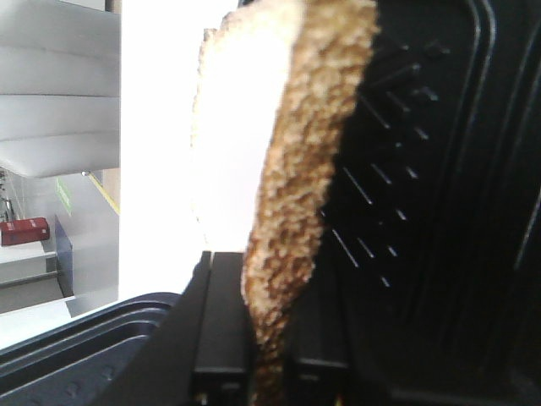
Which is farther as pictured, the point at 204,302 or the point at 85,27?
the point at 85,27

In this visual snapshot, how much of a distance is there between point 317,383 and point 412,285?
0.06 m

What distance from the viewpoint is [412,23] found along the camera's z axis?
0.380 feet

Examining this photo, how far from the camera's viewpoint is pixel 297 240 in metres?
0.08

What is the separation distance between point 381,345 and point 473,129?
0.06m

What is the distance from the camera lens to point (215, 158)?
13.0 centimetres

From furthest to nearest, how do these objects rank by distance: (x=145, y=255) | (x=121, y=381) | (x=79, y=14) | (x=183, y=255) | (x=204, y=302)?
(x=79, y=14) > (x=145, y=255) > (x=183, y=255) > (x=204, y=302) > (x=121, y=381)

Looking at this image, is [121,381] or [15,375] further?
[15,375]

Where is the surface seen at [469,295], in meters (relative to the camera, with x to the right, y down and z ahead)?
(0.053, 0.029, 0.111)

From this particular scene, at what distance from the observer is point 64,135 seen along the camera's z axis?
1.20 m

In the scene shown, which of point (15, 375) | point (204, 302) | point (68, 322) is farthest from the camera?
point (68, 322)

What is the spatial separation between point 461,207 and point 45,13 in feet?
4.07

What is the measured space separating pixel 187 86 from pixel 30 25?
38.66 inches

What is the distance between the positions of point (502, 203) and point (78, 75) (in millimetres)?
1322

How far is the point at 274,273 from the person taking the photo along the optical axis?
8.6 cm

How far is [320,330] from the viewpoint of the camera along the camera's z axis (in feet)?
0.28

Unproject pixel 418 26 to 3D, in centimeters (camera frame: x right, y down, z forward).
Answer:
(4.0, -4.3, 11.4)

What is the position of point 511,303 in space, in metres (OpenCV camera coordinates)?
(0.060, 0.030, 0.104)

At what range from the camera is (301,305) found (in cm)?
9.0

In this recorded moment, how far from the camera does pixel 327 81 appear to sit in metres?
0.08

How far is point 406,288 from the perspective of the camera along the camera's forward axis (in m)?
0.13

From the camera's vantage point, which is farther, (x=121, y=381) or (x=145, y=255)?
(x=145, y=255)

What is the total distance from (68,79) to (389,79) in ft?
4.22
